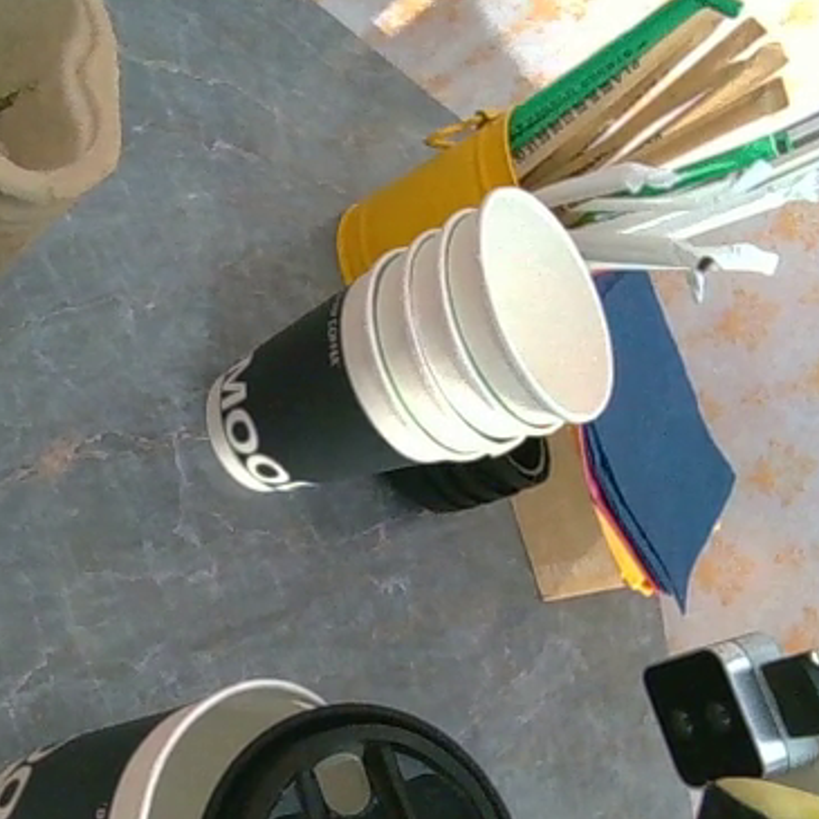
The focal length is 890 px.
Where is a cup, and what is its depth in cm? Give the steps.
Position in the image: (521, 286)
Opposite edges: (482, 203), (576, 422)
Size in the image = sqrt((576 - 482)^2 + (422 - 203)^2) = 238 px
Physical size ≈ 8.1 cm
Distance from the camera = focal length * physical size / size in the image = 890 * 8.1 / 238 = 30.3 cm
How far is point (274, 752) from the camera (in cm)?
21.2
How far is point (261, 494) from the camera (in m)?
0.416
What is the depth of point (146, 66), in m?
0.428
